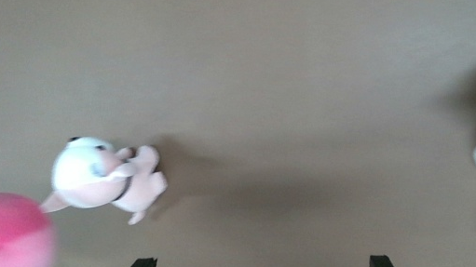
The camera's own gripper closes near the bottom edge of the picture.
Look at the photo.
Q: Estimate the distance between the fingertips and the pink toy at (20,235). I need it in cm. Leave out the unit.
A: 24.9
